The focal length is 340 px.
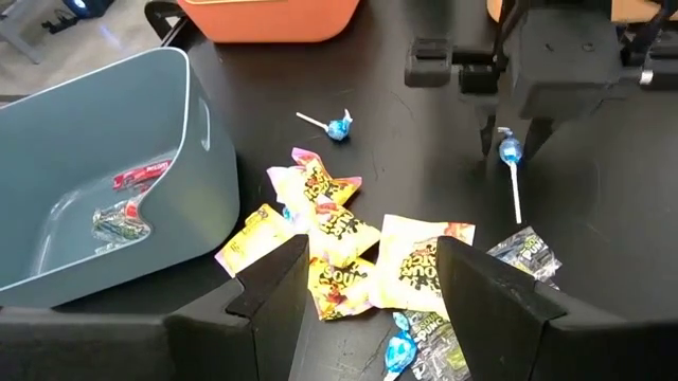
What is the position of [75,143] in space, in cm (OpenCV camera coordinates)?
(-30.2, -5.8, 38.4)

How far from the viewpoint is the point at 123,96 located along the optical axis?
0.357 metres

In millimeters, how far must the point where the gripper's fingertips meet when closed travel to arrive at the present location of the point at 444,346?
172

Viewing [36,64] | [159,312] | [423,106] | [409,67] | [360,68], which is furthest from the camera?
[36,64]

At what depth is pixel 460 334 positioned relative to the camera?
0.089 meters

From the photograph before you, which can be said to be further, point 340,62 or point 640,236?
point 340,62

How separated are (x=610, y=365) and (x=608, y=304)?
0.249 metres

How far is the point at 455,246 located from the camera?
9.5cm

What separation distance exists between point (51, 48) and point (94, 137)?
317.5 centimetres

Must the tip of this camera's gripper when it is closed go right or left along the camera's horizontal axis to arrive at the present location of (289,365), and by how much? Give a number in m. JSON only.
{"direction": "left", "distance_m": 0.023}

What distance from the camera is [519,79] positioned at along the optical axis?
19.1 centimetres

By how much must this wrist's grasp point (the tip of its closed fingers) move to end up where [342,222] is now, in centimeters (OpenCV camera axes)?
(-1.0, 0.5, 17.9)

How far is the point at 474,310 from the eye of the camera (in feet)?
0.267

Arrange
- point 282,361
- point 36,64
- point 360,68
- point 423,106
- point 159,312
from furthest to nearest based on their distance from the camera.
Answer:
point 36,64
point 360,68
point 423,106
point 159,312
point 282,361

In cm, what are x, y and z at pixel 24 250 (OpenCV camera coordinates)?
(-34.9, 6.2, 37.4)

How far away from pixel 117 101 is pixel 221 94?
0.138m

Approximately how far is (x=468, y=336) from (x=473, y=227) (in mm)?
214

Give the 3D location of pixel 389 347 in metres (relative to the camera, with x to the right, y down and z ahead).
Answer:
(0.034, 0.110, 0.244)

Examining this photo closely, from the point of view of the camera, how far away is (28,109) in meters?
0.344

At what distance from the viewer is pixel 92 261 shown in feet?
0.900

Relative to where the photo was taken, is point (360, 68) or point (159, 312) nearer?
point (159, 312)

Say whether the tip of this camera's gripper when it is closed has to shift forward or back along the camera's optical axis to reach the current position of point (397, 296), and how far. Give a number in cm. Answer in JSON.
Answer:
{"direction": "forward", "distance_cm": 14.8}

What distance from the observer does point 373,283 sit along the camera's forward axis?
0.268m

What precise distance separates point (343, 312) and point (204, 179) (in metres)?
0.156

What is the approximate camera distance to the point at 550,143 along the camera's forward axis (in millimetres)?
312

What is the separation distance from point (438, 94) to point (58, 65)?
3101mm

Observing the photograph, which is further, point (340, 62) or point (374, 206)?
point (340, 62)
